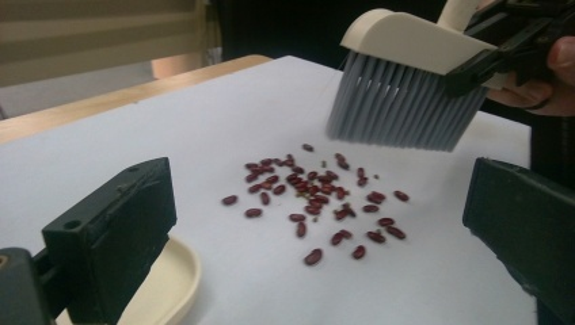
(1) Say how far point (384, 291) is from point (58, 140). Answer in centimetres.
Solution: approximately 37.2 cm
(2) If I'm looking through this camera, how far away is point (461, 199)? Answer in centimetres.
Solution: approximately 31.7 cm
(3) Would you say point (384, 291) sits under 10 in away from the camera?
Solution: yes
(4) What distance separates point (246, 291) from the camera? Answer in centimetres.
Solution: approximately 20.8 cm
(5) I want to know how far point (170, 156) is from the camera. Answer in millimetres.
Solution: approximately 329 mm
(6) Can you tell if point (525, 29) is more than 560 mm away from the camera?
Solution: no
